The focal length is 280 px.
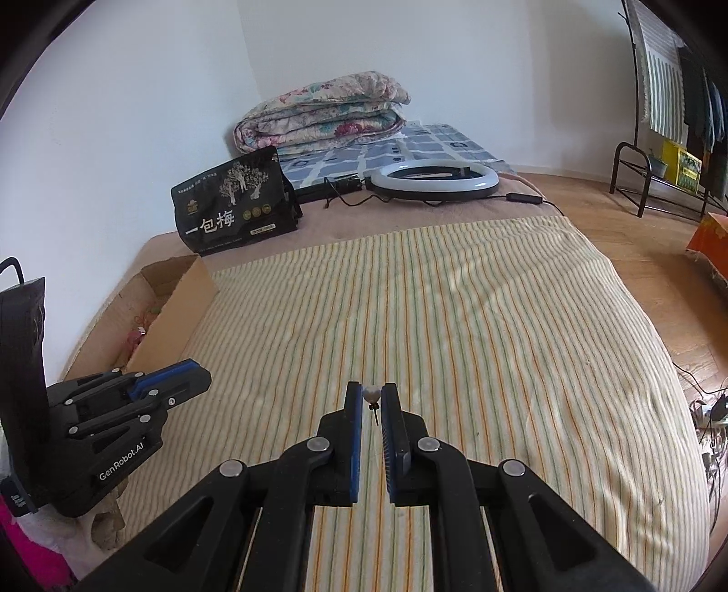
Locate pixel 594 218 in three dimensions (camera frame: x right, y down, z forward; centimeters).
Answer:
(109.4, -47.0, 94.6)

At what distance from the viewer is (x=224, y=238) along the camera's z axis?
447mm

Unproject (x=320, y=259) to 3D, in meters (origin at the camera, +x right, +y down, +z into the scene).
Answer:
(-0.059, -0.074, 0.359)

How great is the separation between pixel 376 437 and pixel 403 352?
7.7cm

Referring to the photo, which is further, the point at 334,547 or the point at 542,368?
the point at 542,368

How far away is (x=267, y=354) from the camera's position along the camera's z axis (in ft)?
0.851

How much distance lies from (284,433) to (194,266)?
24.1cm

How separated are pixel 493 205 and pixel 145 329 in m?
0.586

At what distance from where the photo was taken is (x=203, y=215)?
427mm

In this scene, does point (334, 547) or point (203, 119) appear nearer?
point (334, 547)

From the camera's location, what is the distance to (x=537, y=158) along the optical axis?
1.320 m

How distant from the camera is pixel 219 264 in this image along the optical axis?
1.398ft

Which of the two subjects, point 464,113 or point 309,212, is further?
point 464,113

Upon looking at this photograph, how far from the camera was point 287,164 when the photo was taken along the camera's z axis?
0.962m

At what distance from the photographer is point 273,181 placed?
1.326 feet

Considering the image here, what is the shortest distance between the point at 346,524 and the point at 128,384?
6.80 inches

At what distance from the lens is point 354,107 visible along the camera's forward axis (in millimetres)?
884
